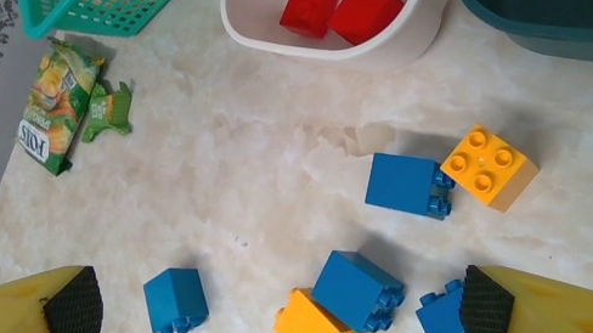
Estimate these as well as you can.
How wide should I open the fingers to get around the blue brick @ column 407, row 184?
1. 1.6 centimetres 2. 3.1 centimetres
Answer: 2
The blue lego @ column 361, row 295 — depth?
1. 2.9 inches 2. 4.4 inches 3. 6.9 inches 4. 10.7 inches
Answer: 4
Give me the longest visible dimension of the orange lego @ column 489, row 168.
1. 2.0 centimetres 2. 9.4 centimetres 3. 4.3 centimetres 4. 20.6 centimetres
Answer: 3
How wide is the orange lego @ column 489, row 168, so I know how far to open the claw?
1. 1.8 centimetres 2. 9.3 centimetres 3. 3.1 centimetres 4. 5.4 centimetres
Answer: 3
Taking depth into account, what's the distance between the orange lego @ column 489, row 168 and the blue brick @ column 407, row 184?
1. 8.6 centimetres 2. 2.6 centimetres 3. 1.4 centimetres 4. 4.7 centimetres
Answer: 4
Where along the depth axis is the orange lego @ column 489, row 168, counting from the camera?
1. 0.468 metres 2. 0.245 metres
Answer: 2
